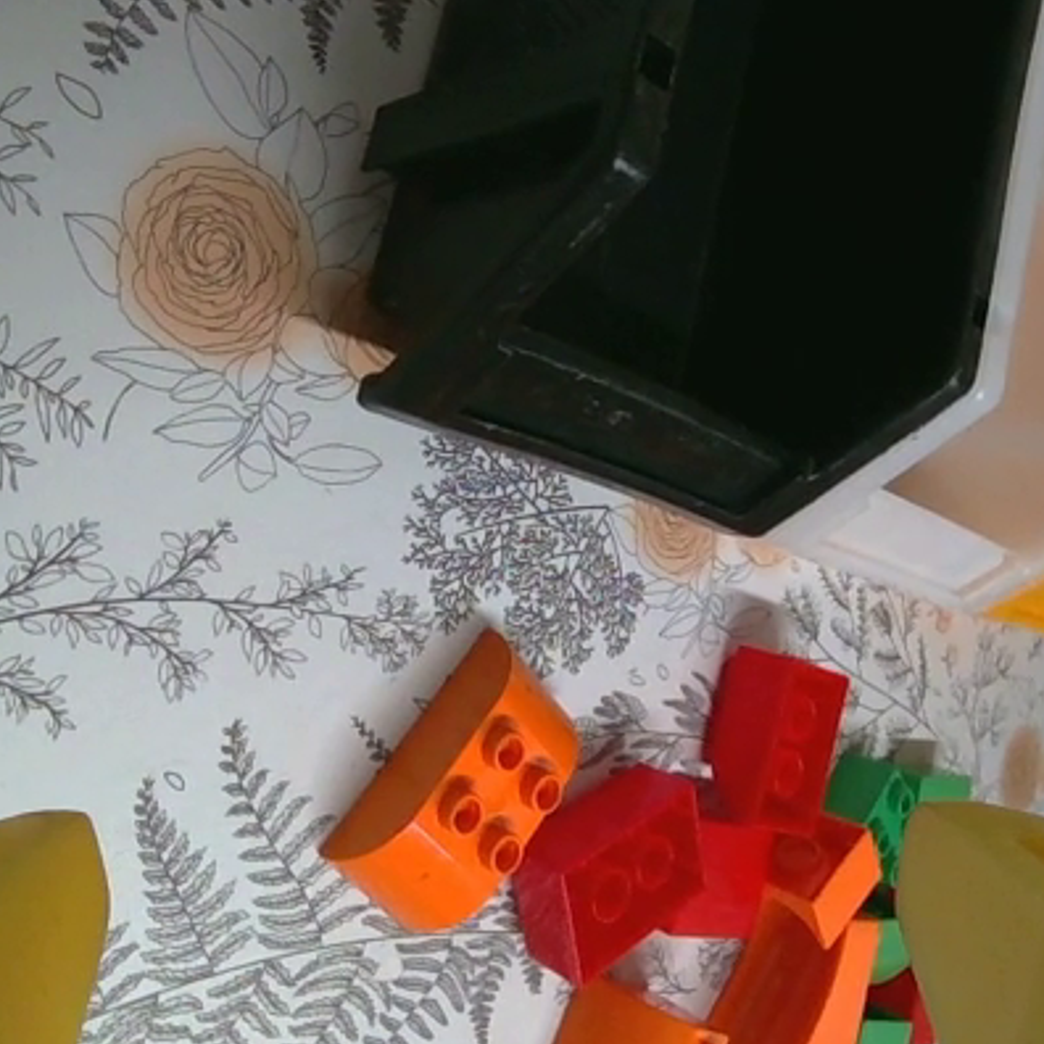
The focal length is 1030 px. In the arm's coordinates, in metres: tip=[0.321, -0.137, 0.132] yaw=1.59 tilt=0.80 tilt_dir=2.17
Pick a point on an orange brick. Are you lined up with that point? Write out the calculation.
Orange brick: at (460, 784)
Going straight down, the gripper lands at: (73, 649)
Error right in the image ≈ 0.072 m
Error up in the image ≈ -0.036 m
Image right, in the arm's axes = (cos(yaw), sin(yaw)) = (cos(1.59), sin(1.59)) = (-0.019, 1.000)
Image up, in the arm's axes = (-sin(yaw), cos(yaw)) = (-1.000, -0.019)
Move = error right × image right + error up × image up = 0.072 × (-0.019, 1.000) + (-0.036) × (-1.000, -0.019) = (0.035, 0.073) m
Target = tip + move = (0.321, -0.137) + (0.035, 0.073) = (0.356, -0.064) m
Length of the move = √(0.035² + 0.073²) = 0.081 m
Lined up (within 0.02 m)? 0.081 ≥ 0.02, so no
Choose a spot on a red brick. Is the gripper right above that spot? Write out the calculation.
Red brick: at (615, 866)
Going straight down, the gripper lands at: (73, 649)
Error right in the image ≈ 0.118 m
Error up in the image ≈ -0.067 m
Image right, in the arm's axes = (cos(yaw), sin(yaw)) = (cos(1.59), sin(1.59)) = (-0.019, 1.000)
Image up, in the arm's axes = (-sin(yaw), cos(yaw)) = (-1.000, -0.019)
Move = error right × image right + error up × image up = 0.118 × (-0.019, 1.000) + (-0.067) × (-1.000, -0.019) = (0.065, 0.119) m
Target = tip + move = (0.321, -0.137) + (0.065, 0.119) = (0.386, -0.018) m
Length of the move = √(0.065² + 0.119²) = 0.136 m
Lined up (within 0.02 m)? 0.136 ≥ 0.02, so no
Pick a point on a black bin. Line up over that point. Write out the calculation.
Black bin: at (742, 159)
Going straight down, the gripper lands at: (73, 649)
Error right in the image ≈ 0.177 m
Error up in the image ≈ 0.111 m
Image right, in the arm's axes = (cos(yaw), sin(yaw)) = (cos(1.59), sin(1.59)) = (-0.019, 1.000)
Image up, in the arm's axes = (-sin(yaw), cos(yaw)) = (-1.000, -0.019)
Move = error right × image right + error up × image up = 0.177 × (-0.019, 1.000) + 0.111 × (-1.000, -0.019) = (-0.114, 0.175) m
Target = tip + move = (0.321, -0.137) + (-0.114, 0.175) = (0.207, 0.038) m
Length of the move = √((-0.114)² + 0.175²) = 0.209 m
Lined up before the move (within 0.02 m)? 0.209 ≥ 0.02, so no
